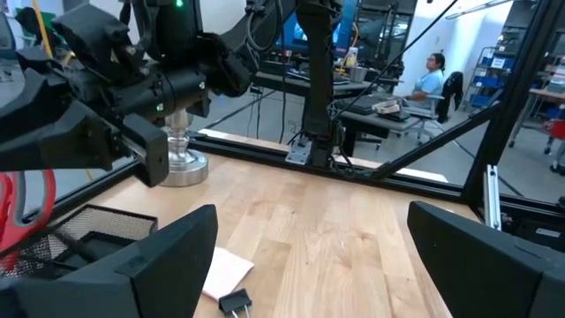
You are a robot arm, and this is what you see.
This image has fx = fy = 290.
Operator: What is the distance that the fingertips are from the black clip at pixel (234, 301)? Tell me briefly.
Robot: approx 10.3 inches
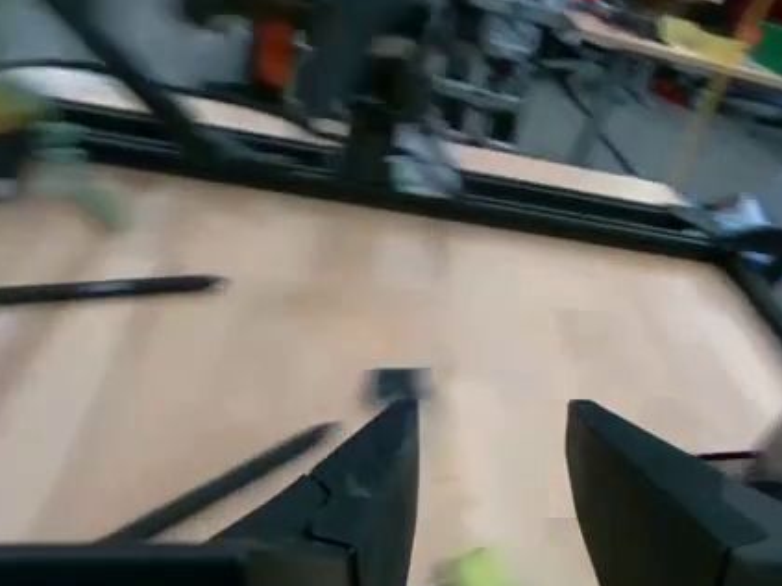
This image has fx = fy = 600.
Operator: What is the distance that the fingertips are from the black pen at pixel (6, 296)? Tell me briefly.
Robot: approx 14.1 inches
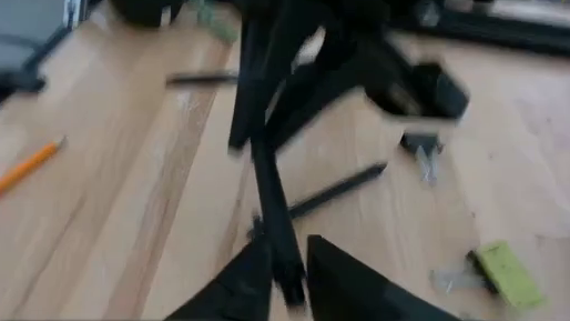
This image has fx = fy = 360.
Operator: What is the distance that the fingertips are from the short orange pencil at pixel (27, 167)? Tell me briefly.
Robot: approx 10.0 inches
